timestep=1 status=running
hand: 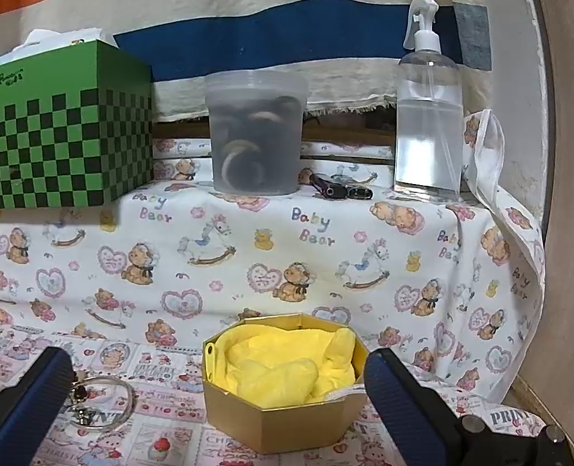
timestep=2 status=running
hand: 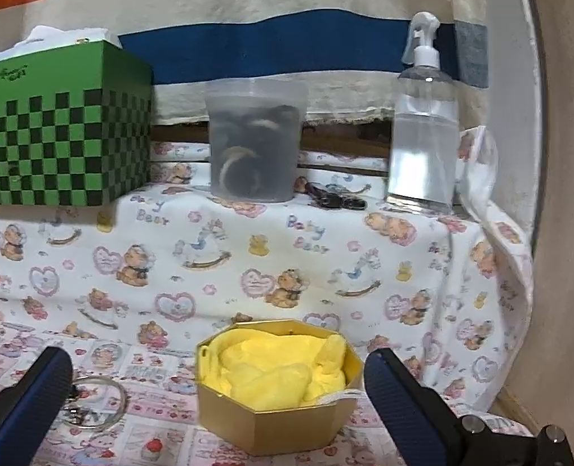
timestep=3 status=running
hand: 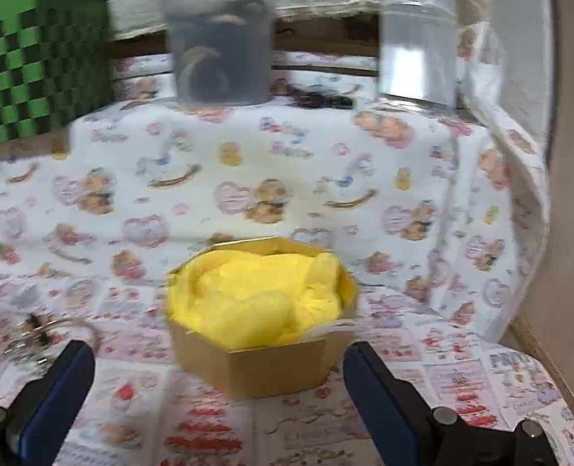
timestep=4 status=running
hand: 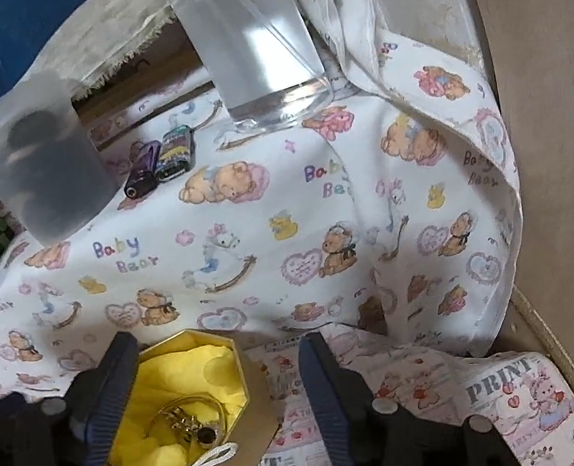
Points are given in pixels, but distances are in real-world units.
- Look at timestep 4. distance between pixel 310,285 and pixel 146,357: 13 centimeters
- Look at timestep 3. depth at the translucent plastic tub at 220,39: 22 centimeters
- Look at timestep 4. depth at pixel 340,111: 18 centimeters
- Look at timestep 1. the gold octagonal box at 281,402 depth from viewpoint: 19 centimeters
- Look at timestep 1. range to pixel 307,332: 28 centimeters
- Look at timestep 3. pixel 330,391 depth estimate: 19 centimeters
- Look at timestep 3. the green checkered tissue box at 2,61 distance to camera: 15 centimeters
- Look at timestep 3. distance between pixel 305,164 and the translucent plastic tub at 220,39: 11 centimeters
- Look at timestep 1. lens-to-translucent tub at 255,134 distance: 27 centimeters
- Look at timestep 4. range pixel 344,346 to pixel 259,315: 7 centimeters
